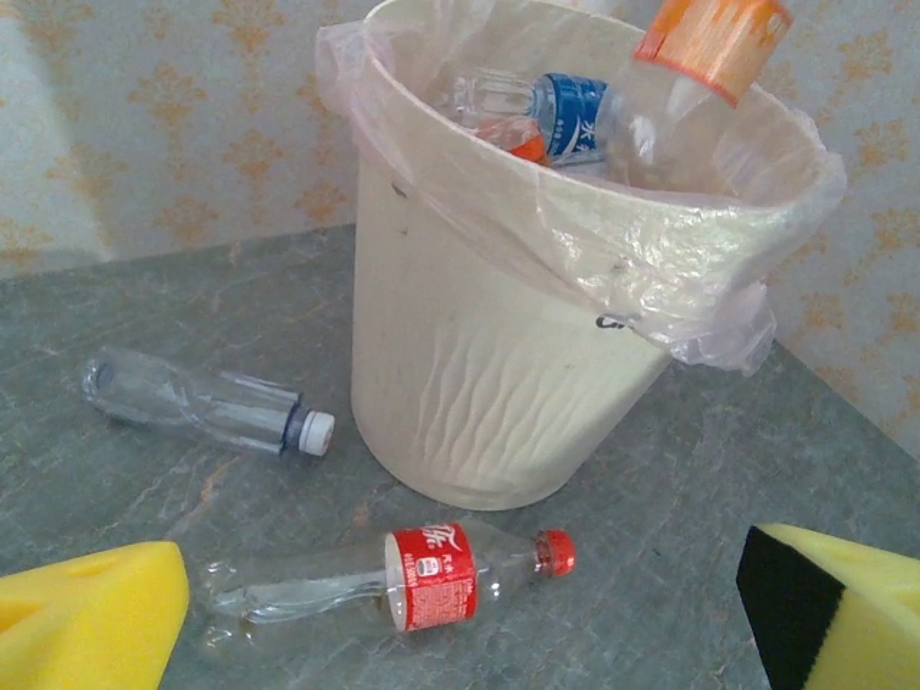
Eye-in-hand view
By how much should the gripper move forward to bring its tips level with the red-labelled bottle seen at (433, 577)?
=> Something like 179 millimetres.
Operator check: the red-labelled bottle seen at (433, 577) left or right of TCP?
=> Left, no doubt.
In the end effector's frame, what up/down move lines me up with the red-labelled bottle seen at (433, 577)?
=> It's 205 millimetres down in the gripper's frame.
